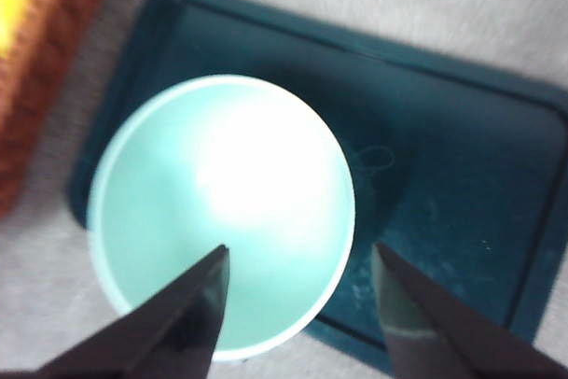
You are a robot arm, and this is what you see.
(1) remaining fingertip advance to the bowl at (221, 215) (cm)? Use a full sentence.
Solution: The remaining forward travel before the fingers are even with the bowl at (221, 215) is 10.7 cm.
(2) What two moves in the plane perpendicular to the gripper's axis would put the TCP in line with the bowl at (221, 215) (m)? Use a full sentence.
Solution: It's 0.045 m left and 0.046 m down in the gripper's frame.
